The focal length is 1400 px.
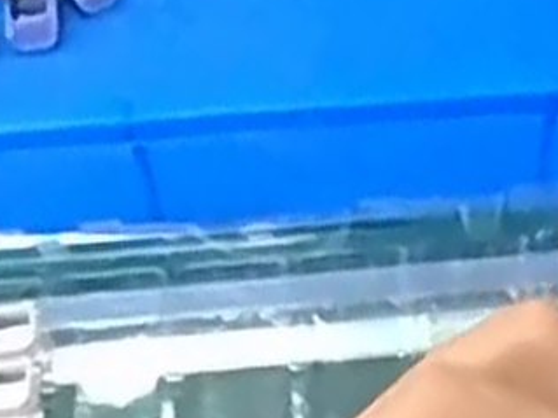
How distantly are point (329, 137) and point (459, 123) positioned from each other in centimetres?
4.7

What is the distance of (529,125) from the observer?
19.53 inches

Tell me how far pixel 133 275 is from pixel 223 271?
0.104 feet

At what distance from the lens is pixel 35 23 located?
2.067ft

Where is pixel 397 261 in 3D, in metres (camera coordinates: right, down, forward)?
(0.043, 0.019, 0.502)

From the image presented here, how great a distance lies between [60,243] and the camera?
20.02 inches

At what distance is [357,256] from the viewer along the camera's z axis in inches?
19.77

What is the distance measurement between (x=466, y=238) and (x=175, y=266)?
106 mm

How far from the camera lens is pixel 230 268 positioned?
0.508 metres

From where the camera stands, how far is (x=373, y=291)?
501 millimetres

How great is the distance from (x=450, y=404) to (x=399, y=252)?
0.928 feet

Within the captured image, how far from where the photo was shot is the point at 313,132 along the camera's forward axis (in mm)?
502

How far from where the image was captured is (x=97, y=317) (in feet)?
1.667

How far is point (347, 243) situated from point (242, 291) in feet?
0.137

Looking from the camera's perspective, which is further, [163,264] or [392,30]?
[392,30]

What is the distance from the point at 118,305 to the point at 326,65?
0.607 ft

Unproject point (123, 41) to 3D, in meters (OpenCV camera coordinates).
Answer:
(-0.069, -0.075, 0.632)

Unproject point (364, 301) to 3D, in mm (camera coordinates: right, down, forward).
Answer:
(31, 33, 501)

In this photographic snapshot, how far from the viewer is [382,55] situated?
2.113 feet
